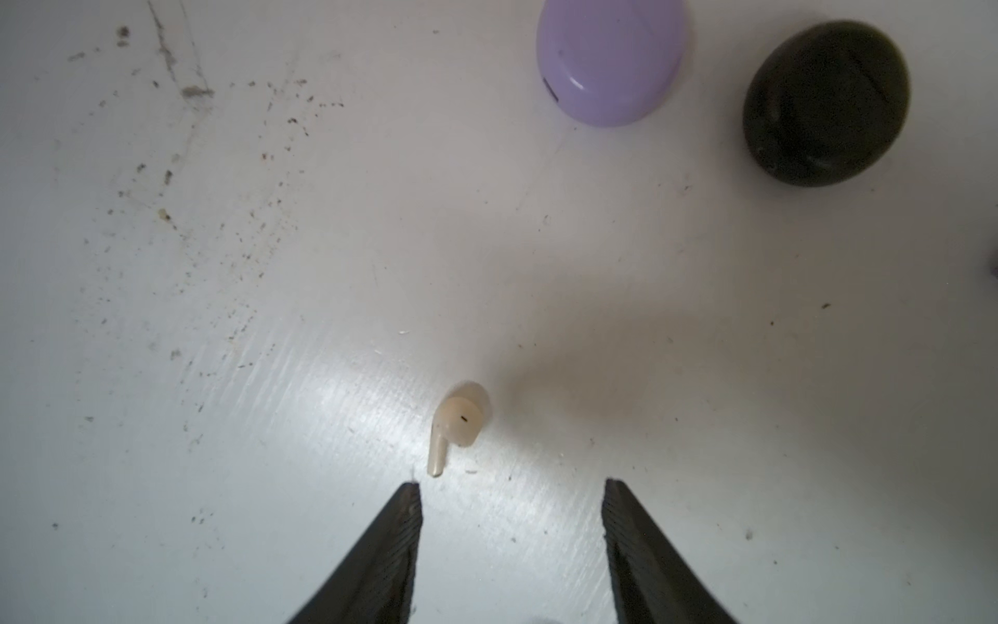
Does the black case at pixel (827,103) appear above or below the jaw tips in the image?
above
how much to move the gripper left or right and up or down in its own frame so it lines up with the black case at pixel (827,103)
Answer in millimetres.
right 104, up 91
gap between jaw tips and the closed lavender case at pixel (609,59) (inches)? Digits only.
5.0
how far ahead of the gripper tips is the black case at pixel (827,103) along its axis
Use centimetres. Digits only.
6.7
